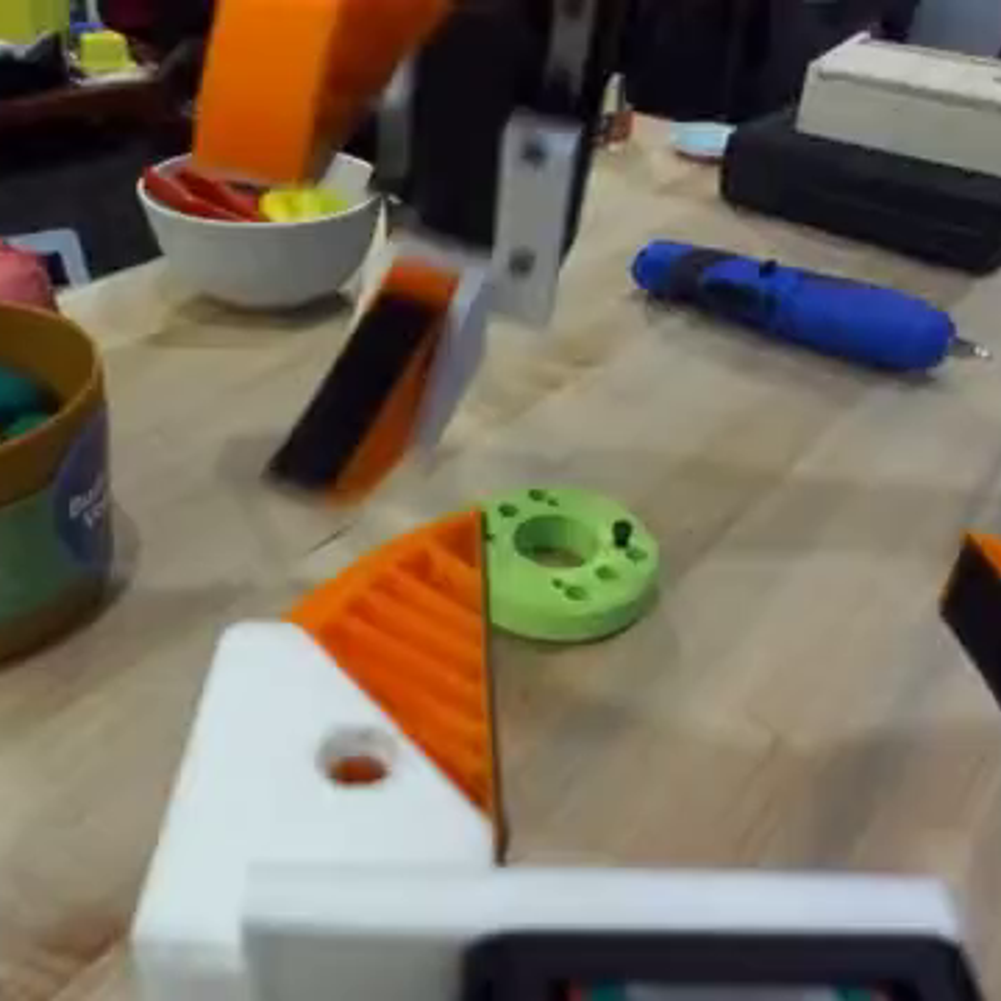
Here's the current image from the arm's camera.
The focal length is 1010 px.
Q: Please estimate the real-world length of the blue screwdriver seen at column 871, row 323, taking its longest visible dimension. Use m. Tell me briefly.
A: Looks like 0.232 m.
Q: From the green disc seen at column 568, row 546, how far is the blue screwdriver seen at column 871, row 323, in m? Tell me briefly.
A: Looks like 0.272 m.
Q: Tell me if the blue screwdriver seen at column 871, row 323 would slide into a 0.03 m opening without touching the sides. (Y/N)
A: N
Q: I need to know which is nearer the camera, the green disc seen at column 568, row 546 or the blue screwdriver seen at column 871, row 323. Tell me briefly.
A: Should be the green disc.
